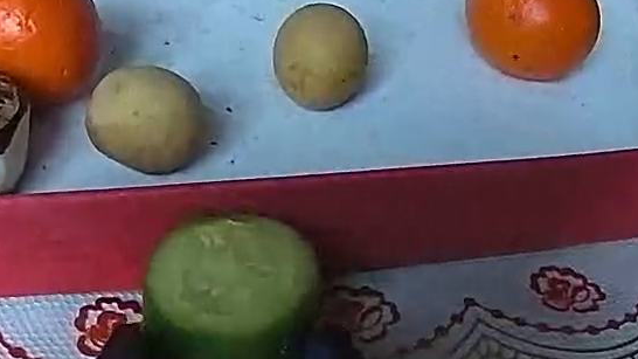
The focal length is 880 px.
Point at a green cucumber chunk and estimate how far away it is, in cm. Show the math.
Position in the image: (236, 289)
Edges: (144, 322), (313, 322)
Span in the image = 313 - 144 = 169 px
Actual span ≈ 2.9 cm
Depth = focal length * actual span / span in the image = 880 * 2.9 / 169 = 15.1 cm
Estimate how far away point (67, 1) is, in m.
0.225
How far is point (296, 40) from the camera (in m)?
0.242
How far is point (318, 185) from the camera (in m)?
0.173
